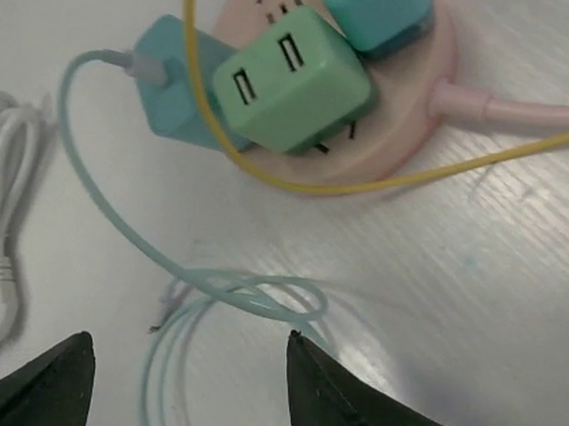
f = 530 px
[request] If my eyes are on the plug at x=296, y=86 and I'm where the camera is, should I glance left or right to spot the blue charger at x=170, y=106?
[reply] Left
[request] If the arm carries something sideways from the blue charger to the plug, which direction does it move across the picture, right or left?
[reply] Right
